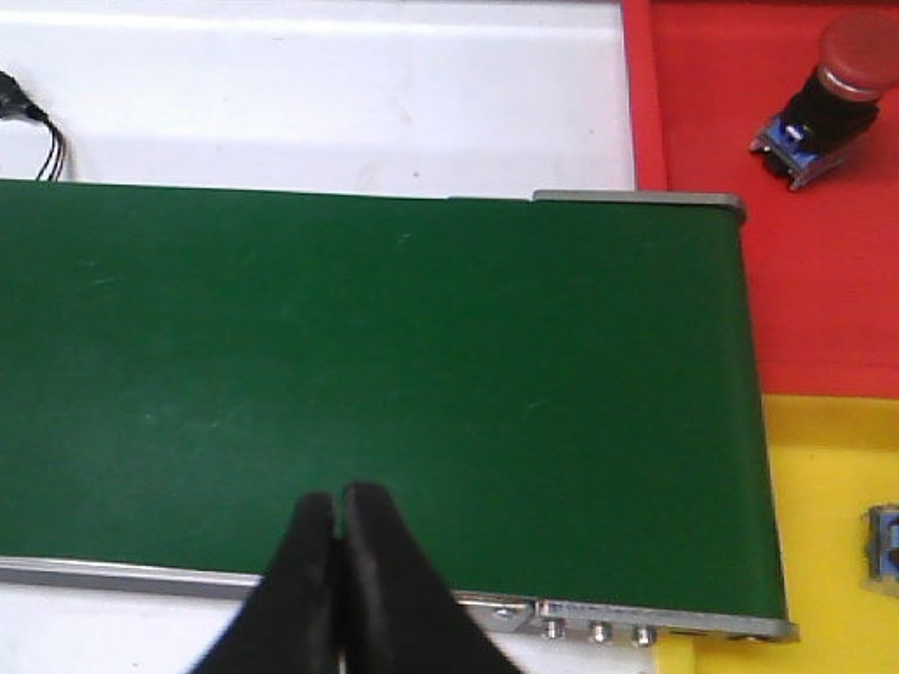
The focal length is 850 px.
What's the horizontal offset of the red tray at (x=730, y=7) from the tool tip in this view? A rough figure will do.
right: 20 centimeters
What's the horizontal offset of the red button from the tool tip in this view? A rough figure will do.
right: 20 centimeters
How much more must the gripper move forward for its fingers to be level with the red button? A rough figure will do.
25 centimeters
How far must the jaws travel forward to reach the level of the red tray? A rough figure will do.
37 centimeters
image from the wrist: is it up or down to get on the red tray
up
